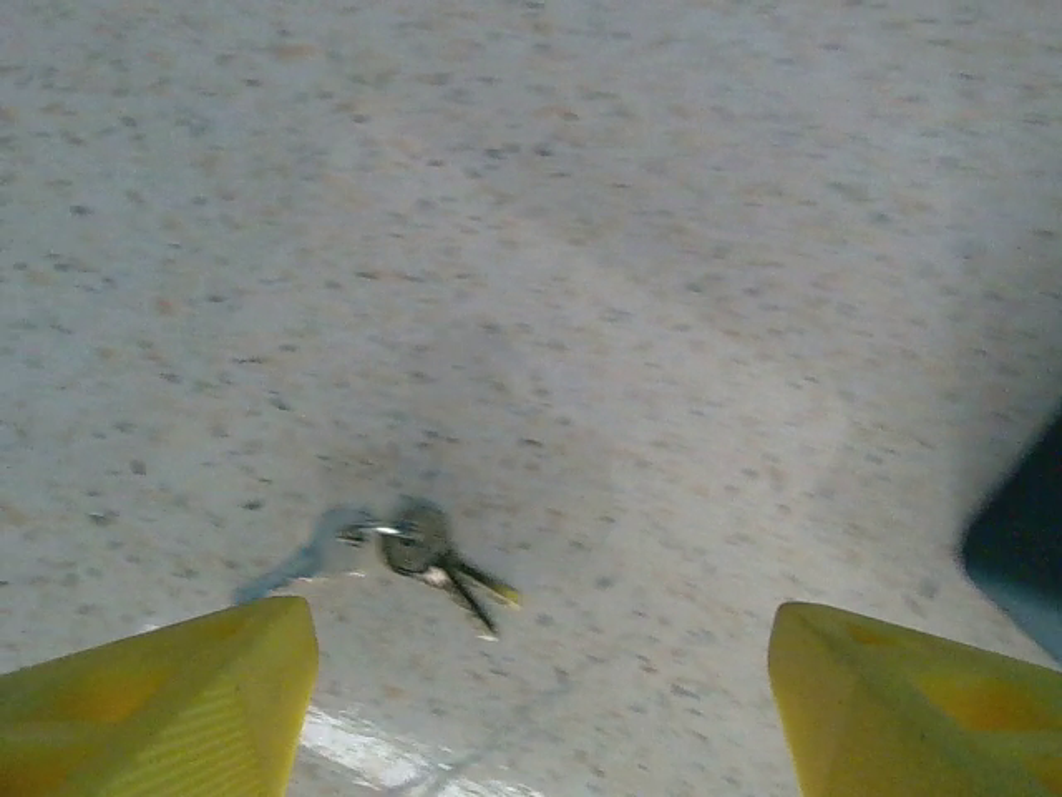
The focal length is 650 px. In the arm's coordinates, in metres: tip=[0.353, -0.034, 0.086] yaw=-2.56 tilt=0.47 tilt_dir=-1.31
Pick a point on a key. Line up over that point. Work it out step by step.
Key: at (405, 548)
Going straight down, the gripper lands at: (494, 523)
Gap right in the image ≈ -0.023 m
Gap up in the image ≈ -0.005 m
Image right, in the arm's axes = (cos(yaw), sin(yaw)) = (cos(-2.56), sin(-2.56)) = (-0.836, -0.549)
Image up, in the arm's axes = (-sin(yaw), cos(yaw)) = (0.549, -0.836)
Move = gap right * image right + gap up * image up = -0.023 * (-0.836, -0.549) + (-0.005) * (0.549, -0.836) = (0.016, 0.017) m
Goal = tip + move = (0.353, -0.034) + (0.016, 0.017) = (0.369, -0.017) m
Length of the move = sqrt(0.016^2 + 0.017^2) = 0.023 m
Lined up before the move (within 0.02 m)? 0.023 >= 0.02, so no
